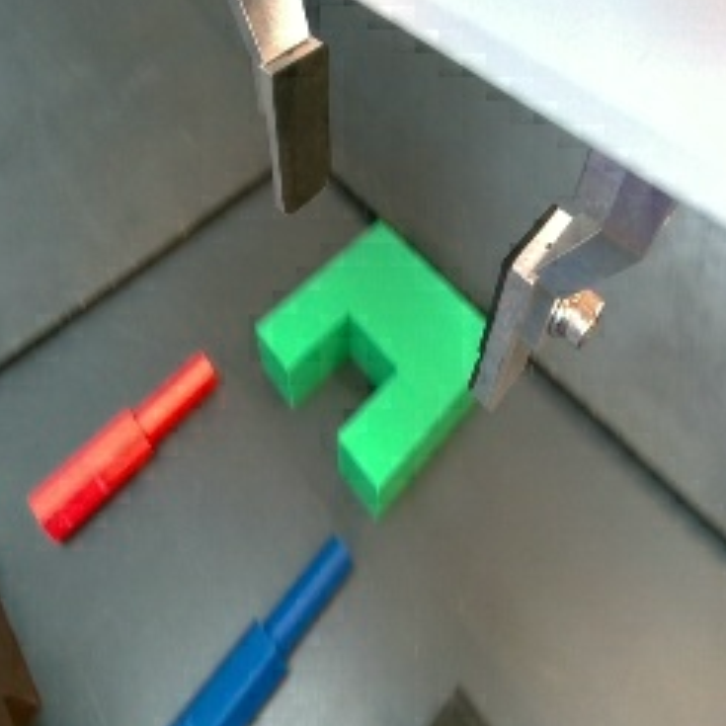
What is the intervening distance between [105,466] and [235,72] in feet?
0.75

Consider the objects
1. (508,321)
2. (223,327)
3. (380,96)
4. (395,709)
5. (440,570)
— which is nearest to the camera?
(508,321)

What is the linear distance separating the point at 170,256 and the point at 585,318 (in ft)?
0.95

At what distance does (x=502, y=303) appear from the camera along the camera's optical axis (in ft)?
0.37

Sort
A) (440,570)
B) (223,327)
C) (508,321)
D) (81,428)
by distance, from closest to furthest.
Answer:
(508,321)
(440,570)
(81,428)
(223,327)

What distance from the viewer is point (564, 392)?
0.918 ft

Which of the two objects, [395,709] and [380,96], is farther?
[380,96]

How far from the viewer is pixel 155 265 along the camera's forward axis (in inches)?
12.56

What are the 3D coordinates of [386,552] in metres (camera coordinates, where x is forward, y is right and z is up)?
(0.235, 0.012, -0.072)

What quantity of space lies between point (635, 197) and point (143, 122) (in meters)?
0.31

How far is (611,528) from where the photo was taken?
0.798 ft

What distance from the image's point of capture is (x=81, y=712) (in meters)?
0.20

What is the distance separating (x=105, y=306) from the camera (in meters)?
0.30

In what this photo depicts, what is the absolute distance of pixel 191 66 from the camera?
1.049ft

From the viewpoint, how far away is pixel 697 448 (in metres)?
0.24

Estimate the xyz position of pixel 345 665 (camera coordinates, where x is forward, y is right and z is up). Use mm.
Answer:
(212, -8, -104)

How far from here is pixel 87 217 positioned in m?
0.29

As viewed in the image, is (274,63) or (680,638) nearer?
(274,63)

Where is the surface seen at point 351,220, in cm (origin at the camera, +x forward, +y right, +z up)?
(34.3, -0.9, 7.9)

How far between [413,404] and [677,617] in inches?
5.87

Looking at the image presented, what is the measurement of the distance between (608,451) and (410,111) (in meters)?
0.21

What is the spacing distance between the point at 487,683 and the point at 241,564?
124mm

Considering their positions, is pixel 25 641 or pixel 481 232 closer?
pixel 25 641
